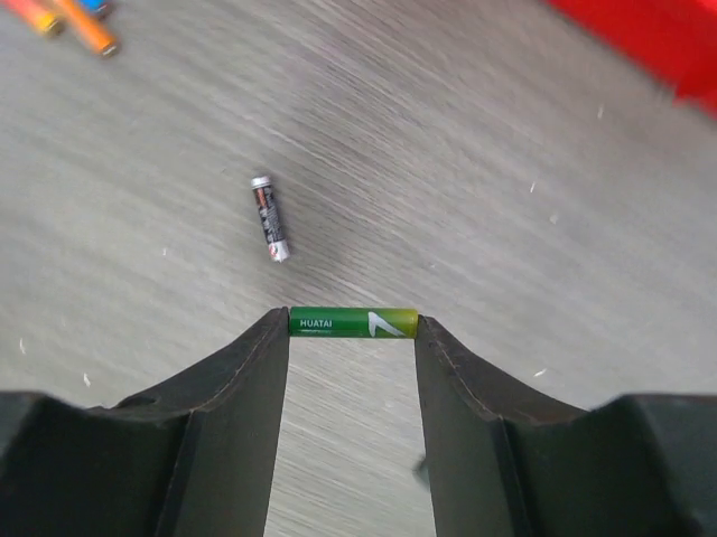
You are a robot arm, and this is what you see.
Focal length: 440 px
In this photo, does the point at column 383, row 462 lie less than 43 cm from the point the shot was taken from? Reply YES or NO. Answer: YES
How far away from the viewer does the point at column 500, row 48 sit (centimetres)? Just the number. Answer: 22.9
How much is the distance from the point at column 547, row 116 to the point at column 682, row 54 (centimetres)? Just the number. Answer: 6.4
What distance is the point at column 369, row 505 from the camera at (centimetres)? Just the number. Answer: 25.2
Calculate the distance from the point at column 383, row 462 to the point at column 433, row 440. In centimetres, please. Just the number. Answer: 15.7
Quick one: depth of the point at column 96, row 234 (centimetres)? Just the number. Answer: 21.4
